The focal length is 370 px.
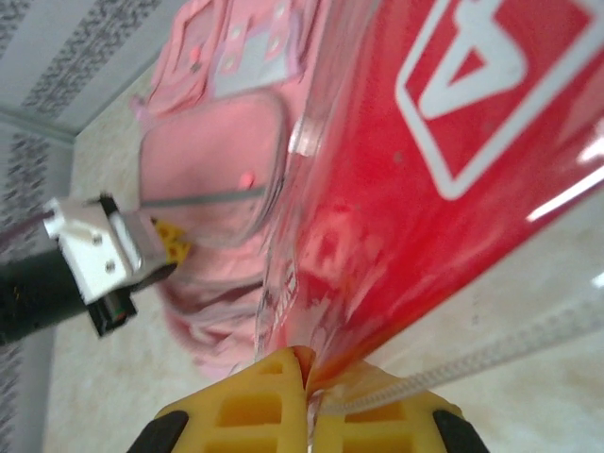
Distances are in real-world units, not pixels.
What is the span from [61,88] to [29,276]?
0.65 m

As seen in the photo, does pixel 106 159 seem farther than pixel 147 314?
Yes

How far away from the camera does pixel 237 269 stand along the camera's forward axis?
33.3 cm

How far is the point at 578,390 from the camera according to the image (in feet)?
0.70

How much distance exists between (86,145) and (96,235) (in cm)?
67.6

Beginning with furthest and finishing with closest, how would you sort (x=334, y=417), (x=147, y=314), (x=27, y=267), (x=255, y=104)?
1. (x=147, y=314)
2. (x=255, y=104)
3. (x=27, y=267)
4. (x=334, y=417)

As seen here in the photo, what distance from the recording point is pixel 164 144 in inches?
16.58

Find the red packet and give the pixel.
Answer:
(425,189)

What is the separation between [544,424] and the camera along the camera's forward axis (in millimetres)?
222

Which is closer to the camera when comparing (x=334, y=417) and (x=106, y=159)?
(x=334, y=417)

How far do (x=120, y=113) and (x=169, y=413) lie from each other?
30.24 inches

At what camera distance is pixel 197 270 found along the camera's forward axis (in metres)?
0.37

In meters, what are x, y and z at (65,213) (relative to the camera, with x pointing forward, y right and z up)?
(0.227, -0.146, 0.010)

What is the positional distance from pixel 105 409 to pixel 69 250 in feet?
1.38

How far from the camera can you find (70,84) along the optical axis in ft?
2.42

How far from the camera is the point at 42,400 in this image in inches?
28.82

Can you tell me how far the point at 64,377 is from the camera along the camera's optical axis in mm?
666

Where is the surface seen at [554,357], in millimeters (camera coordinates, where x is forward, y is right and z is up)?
(224, 154, -77)
